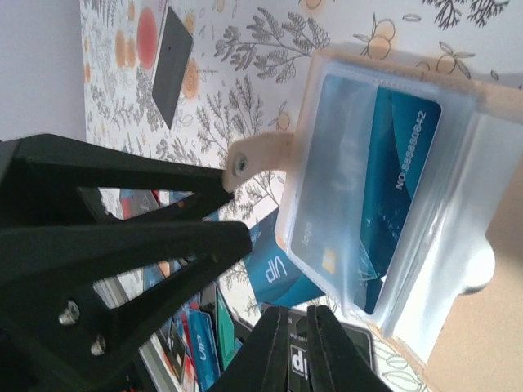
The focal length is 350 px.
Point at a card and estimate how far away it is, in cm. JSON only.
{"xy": [403, 126], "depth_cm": 11.9}
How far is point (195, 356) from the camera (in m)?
0.308
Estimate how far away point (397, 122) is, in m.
0.120
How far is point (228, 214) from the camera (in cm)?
24.5
